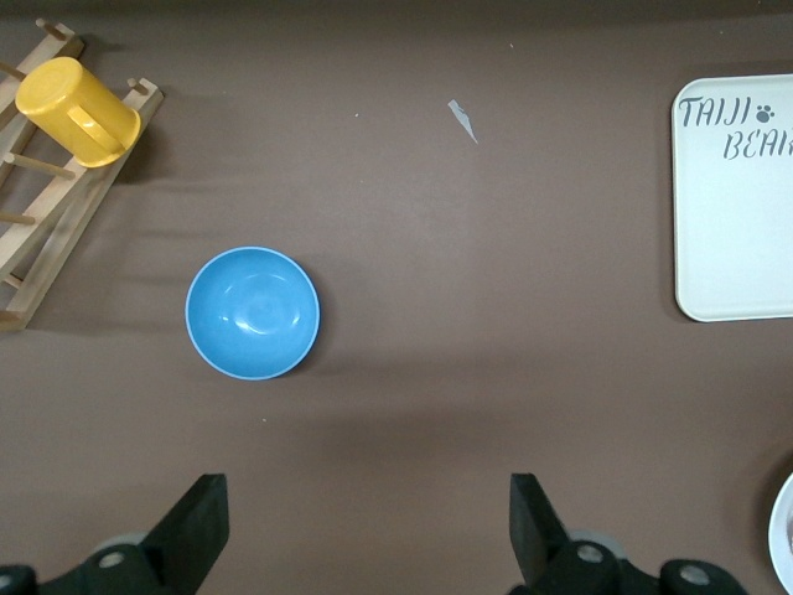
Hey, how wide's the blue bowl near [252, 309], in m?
0.135 meters.
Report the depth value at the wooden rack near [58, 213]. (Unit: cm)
47.2 centimeters.
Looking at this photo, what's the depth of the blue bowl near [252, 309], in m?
0.516 meters.
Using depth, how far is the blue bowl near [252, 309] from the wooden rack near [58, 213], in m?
0.208 meters.
